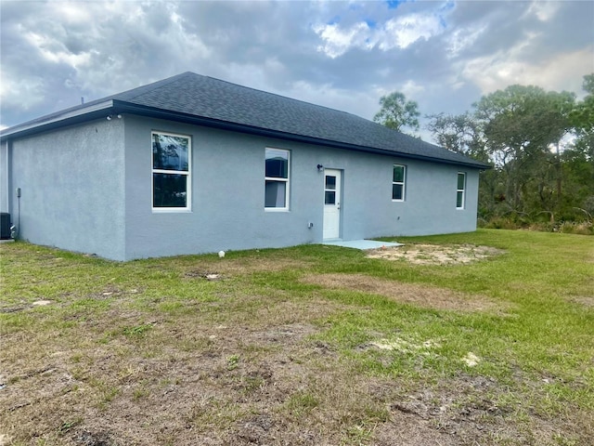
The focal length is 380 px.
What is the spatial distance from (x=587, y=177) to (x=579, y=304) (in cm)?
2744

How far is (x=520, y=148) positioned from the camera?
25359 mm

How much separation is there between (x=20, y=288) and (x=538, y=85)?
103 feet

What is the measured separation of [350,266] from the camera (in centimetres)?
726

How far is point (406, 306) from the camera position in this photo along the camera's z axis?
14.8ft

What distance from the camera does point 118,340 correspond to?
328 centimetres

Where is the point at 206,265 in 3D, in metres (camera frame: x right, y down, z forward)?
(-1.71, 0.80, 7.08)

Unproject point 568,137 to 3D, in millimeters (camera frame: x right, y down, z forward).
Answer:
(18418, -5761, 25469)

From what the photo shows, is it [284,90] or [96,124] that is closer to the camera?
[96,124]

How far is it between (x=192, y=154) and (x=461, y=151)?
24801 millimetres

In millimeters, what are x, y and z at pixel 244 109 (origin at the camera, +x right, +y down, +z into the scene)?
(-1387, -3007, 9930)

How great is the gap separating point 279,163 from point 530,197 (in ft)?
79.5

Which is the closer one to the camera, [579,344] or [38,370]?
[38,370]

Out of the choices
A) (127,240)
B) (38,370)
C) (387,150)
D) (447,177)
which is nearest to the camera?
(38,370)

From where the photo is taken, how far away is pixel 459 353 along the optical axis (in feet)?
10.2

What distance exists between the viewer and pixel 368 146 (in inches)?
457

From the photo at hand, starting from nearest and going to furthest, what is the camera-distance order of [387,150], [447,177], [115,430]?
[115,430] < [387,150] < [447,177]

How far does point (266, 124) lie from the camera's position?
9227mm

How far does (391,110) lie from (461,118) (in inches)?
330

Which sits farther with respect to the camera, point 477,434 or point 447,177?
point 447,177

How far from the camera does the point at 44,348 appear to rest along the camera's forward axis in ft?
10.0

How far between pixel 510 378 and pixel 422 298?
225 centimetres

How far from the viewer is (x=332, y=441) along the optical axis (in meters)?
1.94
